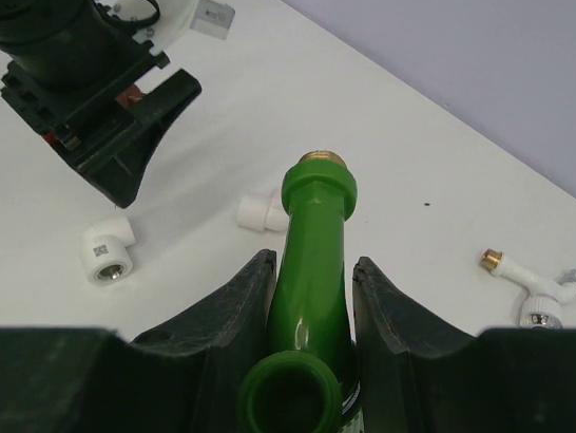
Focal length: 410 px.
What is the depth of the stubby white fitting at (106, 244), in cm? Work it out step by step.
Real size ~ 5.5 cm
Endpoints: (99, 222), (118, 280)
Apparent size = sqrt((118 - 99)**2 + (280 - 222)**2) = 61 px
Depth = focal length * real size / apparent size = 410 * 5.5 / 61 = 37.0 cm
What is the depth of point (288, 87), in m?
0.581
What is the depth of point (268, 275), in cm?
12.1
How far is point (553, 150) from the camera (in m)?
0.543
